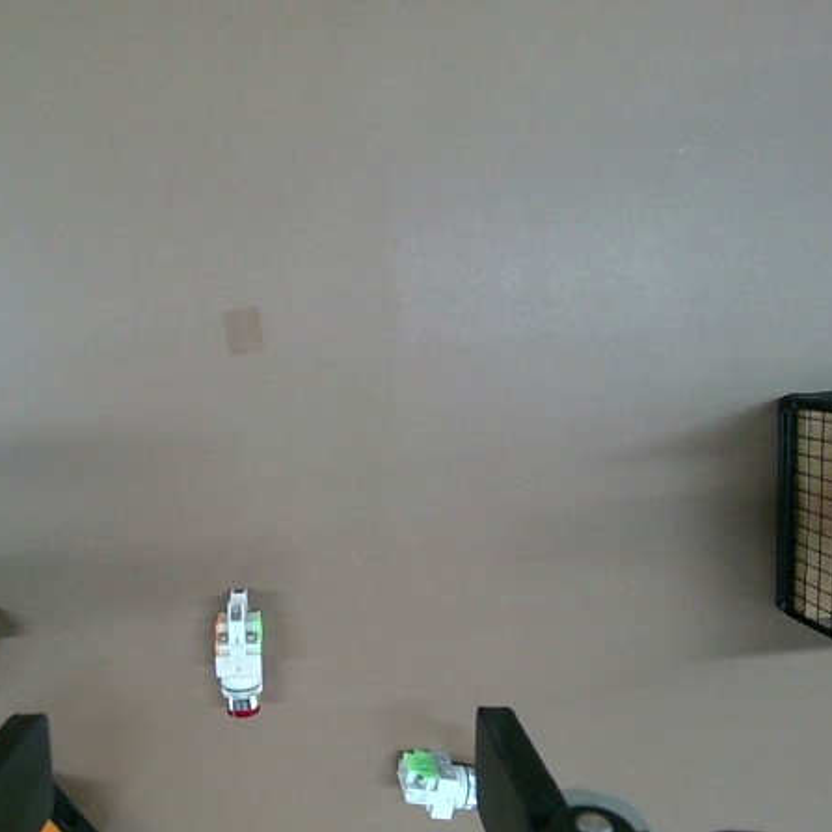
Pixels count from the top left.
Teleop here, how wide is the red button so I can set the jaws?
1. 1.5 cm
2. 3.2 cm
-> 2
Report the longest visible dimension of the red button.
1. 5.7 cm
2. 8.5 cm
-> 2
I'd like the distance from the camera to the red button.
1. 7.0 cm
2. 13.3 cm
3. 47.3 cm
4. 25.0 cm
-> 3
